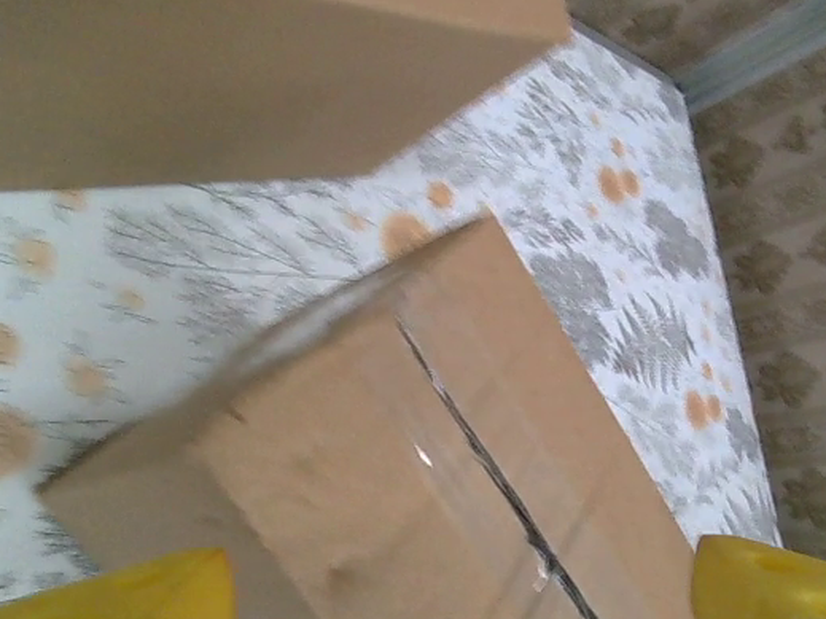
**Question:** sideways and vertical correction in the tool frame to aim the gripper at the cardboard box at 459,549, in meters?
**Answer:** right 0.002 meters; down 0.056 meters

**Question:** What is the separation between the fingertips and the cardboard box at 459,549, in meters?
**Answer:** 0.084 meters

